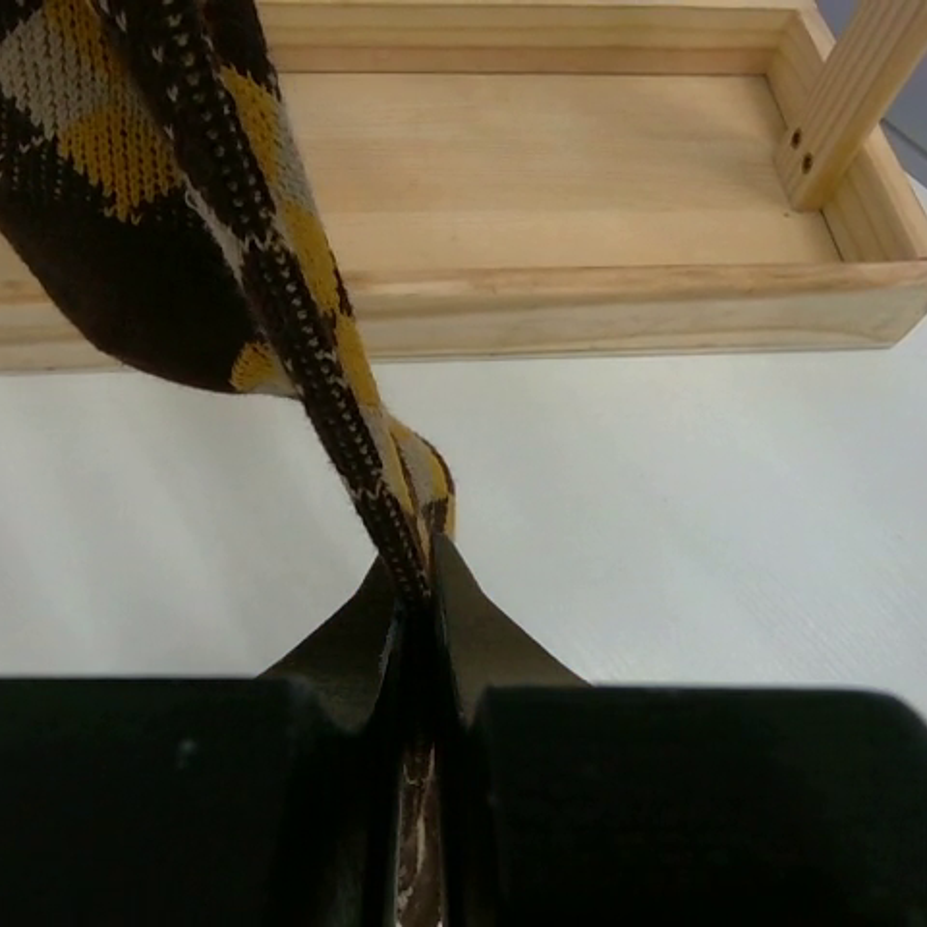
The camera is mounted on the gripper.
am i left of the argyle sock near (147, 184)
No.

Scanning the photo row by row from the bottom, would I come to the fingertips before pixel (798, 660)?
No.

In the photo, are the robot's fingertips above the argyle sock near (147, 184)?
No.

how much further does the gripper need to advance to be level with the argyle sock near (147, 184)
1.8 centimeters.

